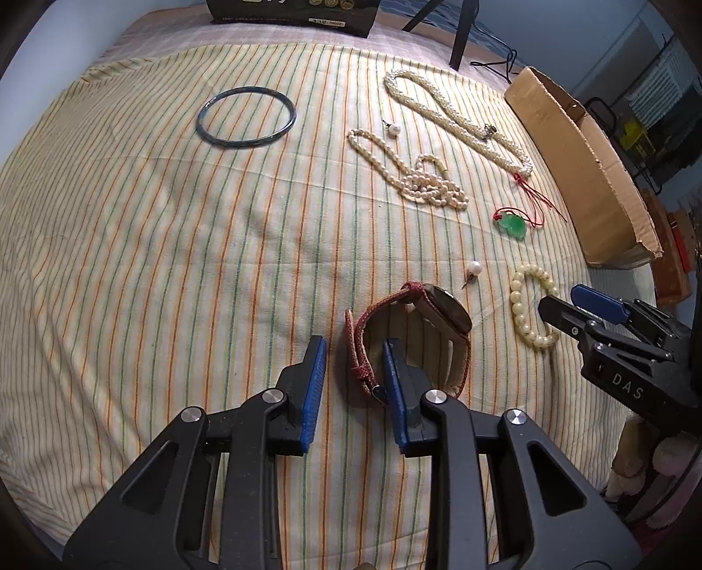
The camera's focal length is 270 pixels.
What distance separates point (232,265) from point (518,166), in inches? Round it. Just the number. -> 9
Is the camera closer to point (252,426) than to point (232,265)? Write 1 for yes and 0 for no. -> 1
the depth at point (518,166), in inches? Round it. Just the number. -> 7
